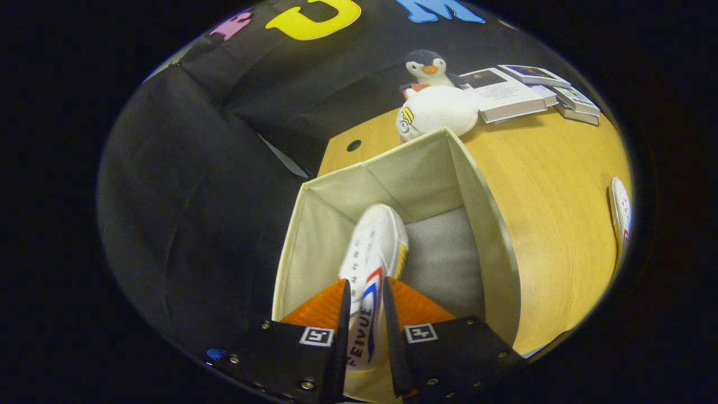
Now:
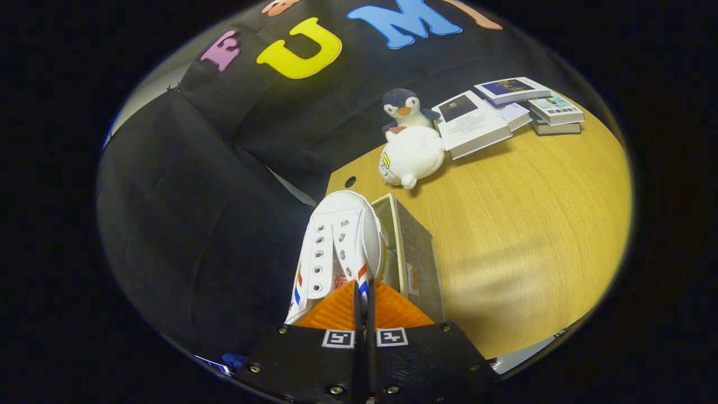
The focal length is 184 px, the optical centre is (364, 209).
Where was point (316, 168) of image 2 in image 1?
[313, 133]
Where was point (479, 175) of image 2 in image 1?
[515, 143]
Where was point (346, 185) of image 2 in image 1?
[349, 149]
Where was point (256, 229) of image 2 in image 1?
[239, 202]
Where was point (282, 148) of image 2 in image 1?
[277, 111]
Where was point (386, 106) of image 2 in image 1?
[409, 64]
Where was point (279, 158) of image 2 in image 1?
[272, 123]
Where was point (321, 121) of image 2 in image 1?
[326, 82]
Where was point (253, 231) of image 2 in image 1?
[236, 203]
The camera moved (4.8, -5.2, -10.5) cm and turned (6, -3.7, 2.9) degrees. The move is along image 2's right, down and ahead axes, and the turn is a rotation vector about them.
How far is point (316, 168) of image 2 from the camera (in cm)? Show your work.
Match in image 1: (313, 133)
Lens distortion: too large to triangulate
Estimated depth ≈ 91.5 cm
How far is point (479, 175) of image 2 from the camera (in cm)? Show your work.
Match in image 1: (515, 143)
Lens distortion: too large to triangulate
Estimated depth ≈ 34.3 cm
